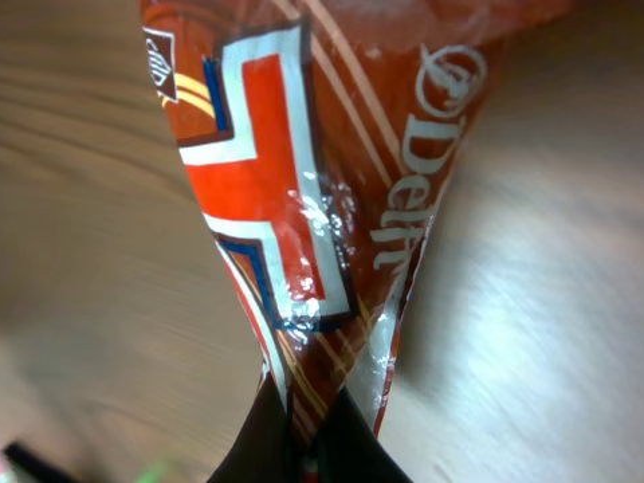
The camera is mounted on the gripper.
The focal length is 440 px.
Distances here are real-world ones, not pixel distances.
The distance of the spot at 164,388 from the spot at 112,141 is about 6 inches.
The distance between the lens and the packet at 310,201 is 2 inches.
The range from the camera to the spot at 112,141 is 8 inches.
The spot at 428,310 has a depth from the camera of 6 inches.
